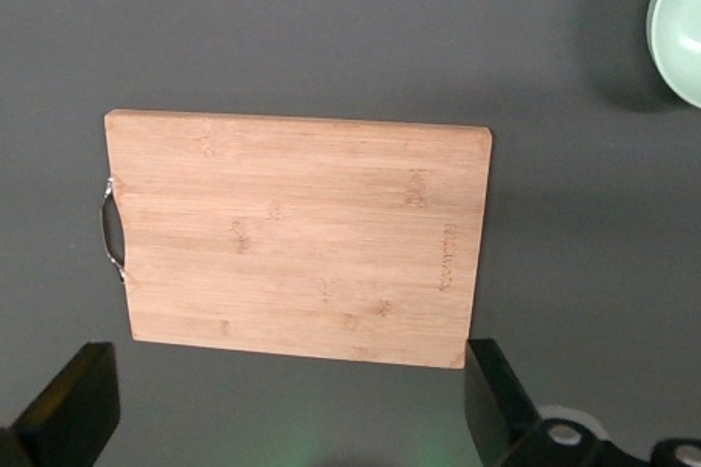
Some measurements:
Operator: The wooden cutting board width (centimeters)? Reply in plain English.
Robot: The wooden cutting board has a width of 32.3 cm.
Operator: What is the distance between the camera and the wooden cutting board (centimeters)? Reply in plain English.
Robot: Looking through the camera, the wooden cutting board is about 53.4 cm away.
